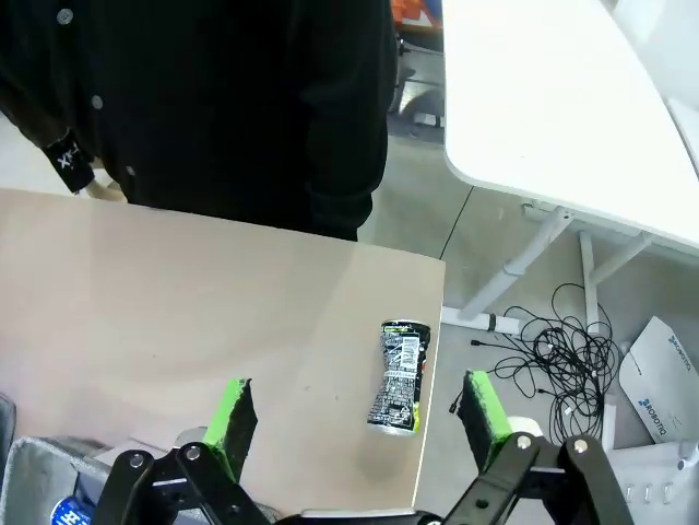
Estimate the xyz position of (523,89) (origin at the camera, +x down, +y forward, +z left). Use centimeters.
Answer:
(-33.4, 61.8, -32.1)

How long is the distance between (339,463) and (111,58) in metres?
0.46

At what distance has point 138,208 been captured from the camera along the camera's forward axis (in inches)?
18.79

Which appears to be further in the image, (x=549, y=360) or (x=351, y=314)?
(x=549, y=360)

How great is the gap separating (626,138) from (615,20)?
2.449ft

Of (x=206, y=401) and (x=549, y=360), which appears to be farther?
(x=549, y=360)

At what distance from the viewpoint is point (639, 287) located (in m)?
1.43

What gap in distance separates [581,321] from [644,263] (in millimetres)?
566

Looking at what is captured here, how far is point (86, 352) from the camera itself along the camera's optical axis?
0.39 m

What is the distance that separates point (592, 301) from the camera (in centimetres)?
135.9

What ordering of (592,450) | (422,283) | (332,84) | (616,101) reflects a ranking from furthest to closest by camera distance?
(616,101) > (422,283) > (332,84) > (592,450)

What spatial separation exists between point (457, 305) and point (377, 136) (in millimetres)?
1054

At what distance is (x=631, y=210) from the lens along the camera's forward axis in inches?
20.38

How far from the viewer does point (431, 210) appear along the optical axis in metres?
1.55

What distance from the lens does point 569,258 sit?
1.47m

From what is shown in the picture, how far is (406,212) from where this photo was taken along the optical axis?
1.54 meters

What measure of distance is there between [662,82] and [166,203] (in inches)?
51.95

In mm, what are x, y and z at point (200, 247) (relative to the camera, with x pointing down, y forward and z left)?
(-29, 455, 182)

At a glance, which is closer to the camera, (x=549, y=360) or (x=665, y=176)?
(x=665, y=176)

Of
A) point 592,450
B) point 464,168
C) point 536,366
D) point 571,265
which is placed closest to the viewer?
point 592,450

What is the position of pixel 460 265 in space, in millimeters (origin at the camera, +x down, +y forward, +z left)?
(-23, 1444, -420)

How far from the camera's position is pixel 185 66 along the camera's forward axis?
0.30 m

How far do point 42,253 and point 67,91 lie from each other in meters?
0.25
